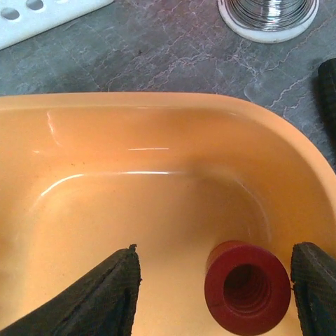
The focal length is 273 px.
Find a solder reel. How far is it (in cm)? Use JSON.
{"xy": [267, 10], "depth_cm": 15.8}
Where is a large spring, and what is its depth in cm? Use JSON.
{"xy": [248, 287], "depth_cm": 10.9}
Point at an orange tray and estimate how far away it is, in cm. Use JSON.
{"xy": [124, 176], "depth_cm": 15.0}
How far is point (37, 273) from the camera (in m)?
0.141
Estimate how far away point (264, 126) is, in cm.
9.7
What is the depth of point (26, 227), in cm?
14.5
